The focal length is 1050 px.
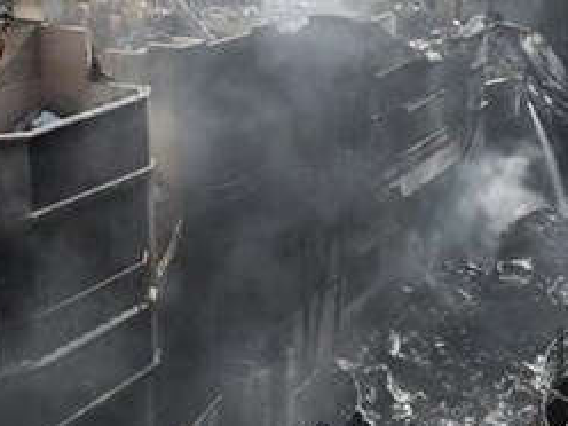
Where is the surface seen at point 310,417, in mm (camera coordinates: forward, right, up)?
(21618, 546, -4139)

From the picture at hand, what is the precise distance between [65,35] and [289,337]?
28.6 ft

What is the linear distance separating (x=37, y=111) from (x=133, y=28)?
16.1ft

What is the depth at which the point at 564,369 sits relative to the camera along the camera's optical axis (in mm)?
12393

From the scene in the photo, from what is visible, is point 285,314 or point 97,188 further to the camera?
point 285,314

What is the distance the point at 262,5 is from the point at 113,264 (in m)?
14.1

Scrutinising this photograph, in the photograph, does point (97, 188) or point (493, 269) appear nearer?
point (97, 188)

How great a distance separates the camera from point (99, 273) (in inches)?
639

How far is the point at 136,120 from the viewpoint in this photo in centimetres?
1632

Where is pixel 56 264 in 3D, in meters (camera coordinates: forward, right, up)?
(15.43, -3.29, -0.73)

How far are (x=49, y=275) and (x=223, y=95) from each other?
6759mm

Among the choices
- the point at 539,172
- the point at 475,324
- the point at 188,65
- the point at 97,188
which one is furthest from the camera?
the point at 539,172

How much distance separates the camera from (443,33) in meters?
28.0

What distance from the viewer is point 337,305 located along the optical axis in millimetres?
24148

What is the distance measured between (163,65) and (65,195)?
4907mm

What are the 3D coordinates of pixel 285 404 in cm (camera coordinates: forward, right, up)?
(2092, 3, -374)

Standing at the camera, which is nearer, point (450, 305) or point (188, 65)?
point (188, 65)

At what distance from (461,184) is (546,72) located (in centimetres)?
524

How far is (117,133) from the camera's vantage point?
1606cm

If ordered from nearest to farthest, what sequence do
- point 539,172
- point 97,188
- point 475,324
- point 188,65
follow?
point 97,188 < point 188,65 < point 475,324 < point 539,172

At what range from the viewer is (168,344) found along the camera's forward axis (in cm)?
1922

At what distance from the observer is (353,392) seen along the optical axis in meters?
21.6

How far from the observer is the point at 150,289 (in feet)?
57.0
